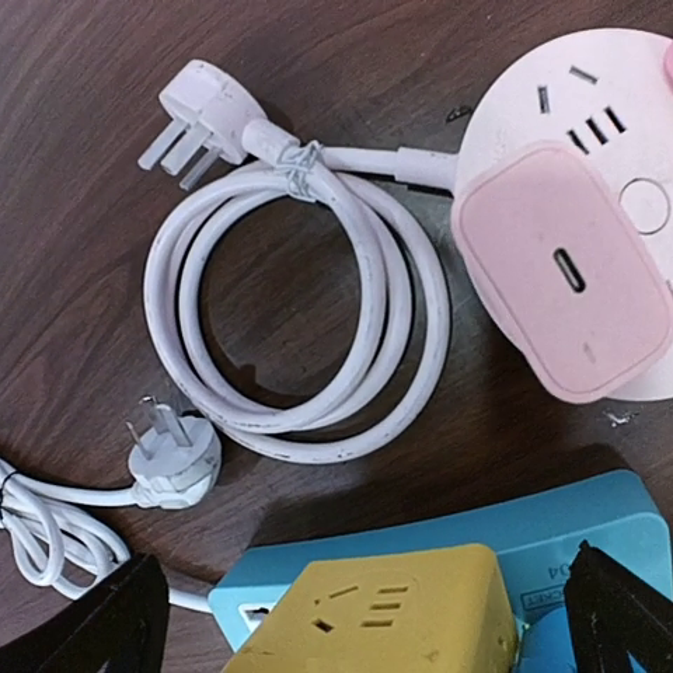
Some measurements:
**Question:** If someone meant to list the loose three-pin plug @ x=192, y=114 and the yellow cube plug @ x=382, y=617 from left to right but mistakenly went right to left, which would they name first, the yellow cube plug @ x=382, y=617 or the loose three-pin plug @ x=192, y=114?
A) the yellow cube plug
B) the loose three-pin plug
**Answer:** A

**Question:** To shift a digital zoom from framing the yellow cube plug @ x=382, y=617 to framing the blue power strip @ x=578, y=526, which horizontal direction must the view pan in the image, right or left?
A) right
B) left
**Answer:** A

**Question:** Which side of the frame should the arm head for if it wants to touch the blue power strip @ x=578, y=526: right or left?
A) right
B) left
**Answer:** A

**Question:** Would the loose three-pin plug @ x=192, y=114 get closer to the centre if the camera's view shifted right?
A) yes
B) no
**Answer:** B

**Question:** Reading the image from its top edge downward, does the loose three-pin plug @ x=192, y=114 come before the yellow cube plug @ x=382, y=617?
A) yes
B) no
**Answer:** A

